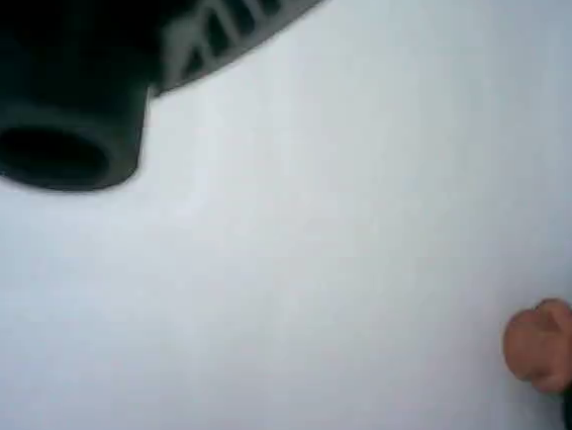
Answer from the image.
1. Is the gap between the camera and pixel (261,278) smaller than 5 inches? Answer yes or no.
No
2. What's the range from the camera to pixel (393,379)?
It's 9.5 inches away.
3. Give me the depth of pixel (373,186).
Estimated at 9.2 inches.
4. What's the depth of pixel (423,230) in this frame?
9.3 inches or so.
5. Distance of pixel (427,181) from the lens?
It's roughly 9.2 inches from the lens.
